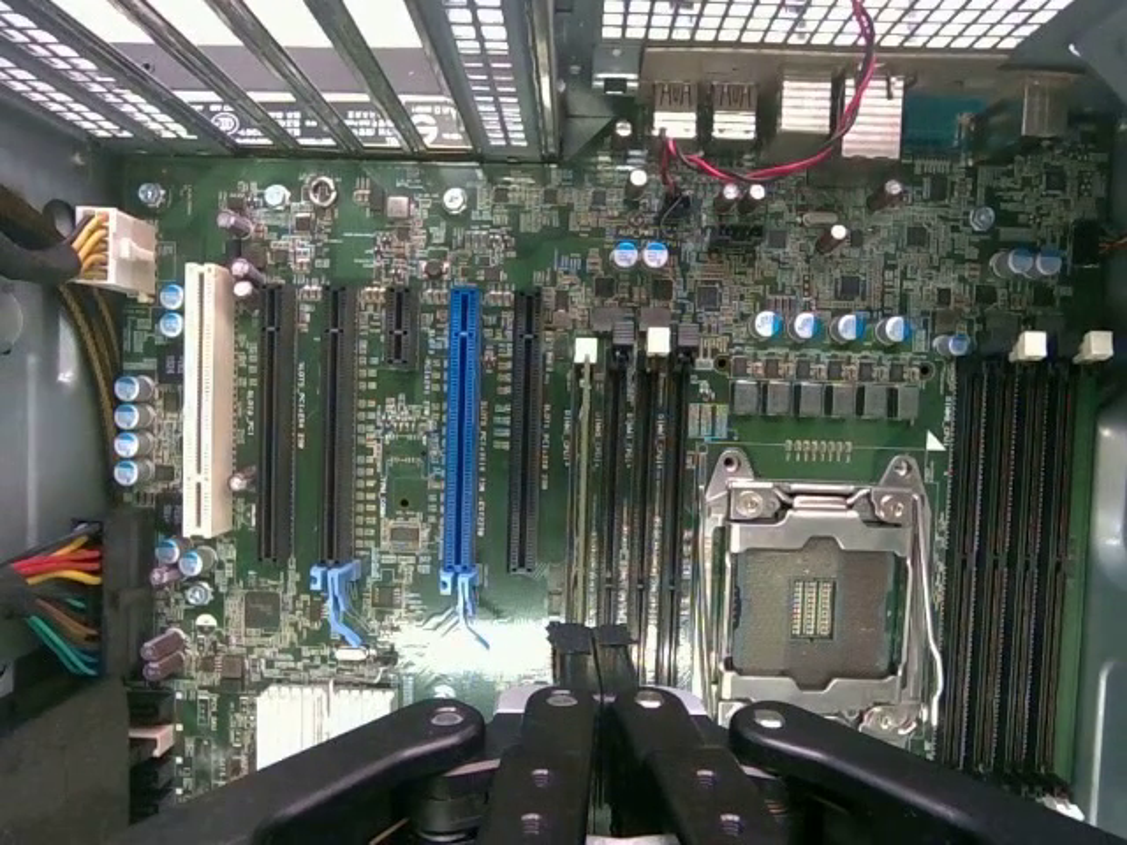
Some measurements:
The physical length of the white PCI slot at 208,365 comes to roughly 8.5 cm.
